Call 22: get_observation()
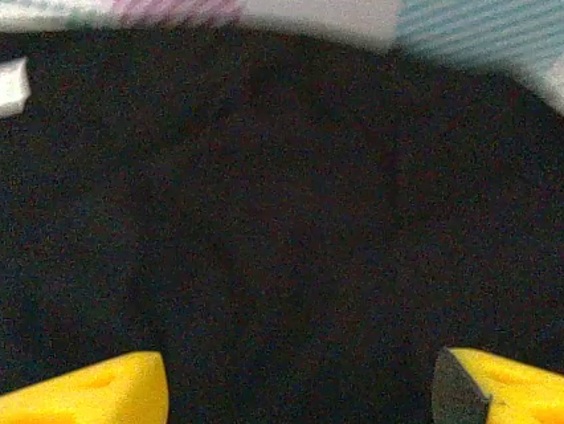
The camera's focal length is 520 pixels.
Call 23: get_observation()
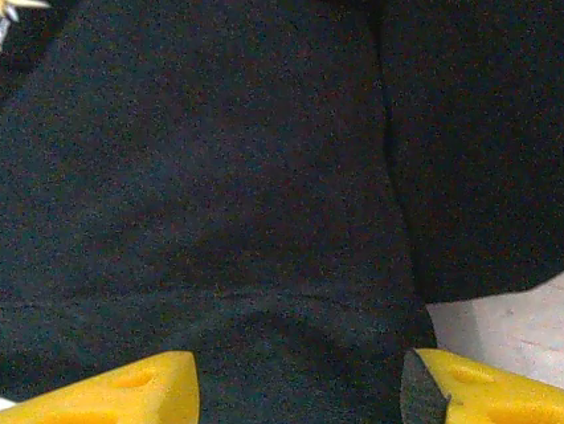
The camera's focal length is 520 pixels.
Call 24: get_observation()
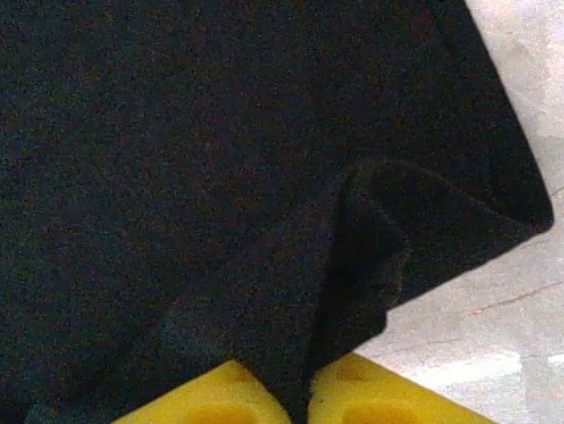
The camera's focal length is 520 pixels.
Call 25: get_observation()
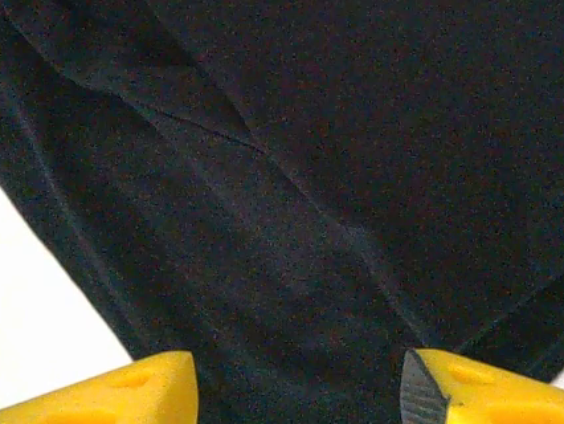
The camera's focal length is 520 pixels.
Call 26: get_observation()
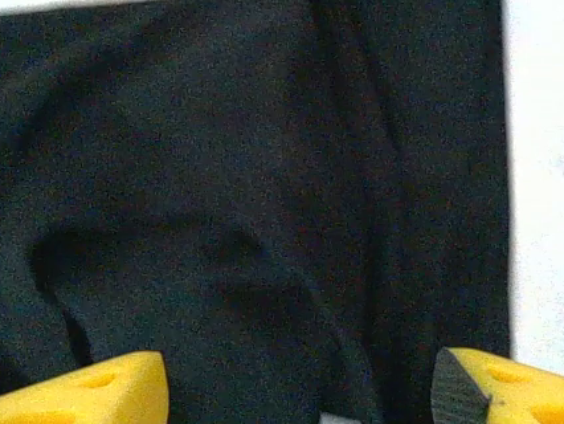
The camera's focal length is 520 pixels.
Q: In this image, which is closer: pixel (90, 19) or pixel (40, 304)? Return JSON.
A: {"answer": "pixel (40, 304)"}
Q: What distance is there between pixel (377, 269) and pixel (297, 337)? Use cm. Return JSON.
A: {"answer_cm": 3.2}
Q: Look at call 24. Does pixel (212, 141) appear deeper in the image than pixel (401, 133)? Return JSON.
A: {"answer": true}
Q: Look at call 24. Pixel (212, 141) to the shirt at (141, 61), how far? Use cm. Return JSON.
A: {"answer_cm": 3.6}
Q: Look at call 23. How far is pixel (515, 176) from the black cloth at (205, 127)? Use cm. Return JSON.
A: {"answer_cm": 7.7}
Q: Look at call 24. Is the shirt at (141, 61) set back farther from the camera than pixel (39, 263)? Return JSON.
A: {"answer": false}
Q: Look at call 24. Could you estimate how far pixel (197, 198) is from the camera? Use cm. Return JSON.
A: {"answer_cm": 17.6}
